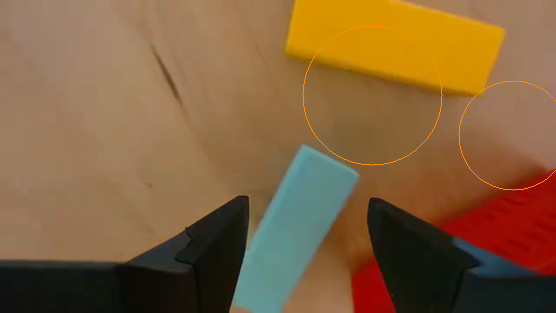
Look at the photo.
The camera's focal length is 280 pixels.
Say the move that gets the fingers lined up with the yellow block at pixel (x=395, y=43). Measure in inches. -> right 1.6 and up 2.4
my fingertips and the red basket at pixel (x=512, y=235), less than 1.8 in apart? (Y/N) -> N
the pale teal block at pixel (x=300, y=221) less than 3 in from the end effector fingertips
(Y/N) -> Y
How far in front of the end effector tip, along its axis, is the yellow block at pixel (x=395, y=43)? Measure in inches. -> 1.5
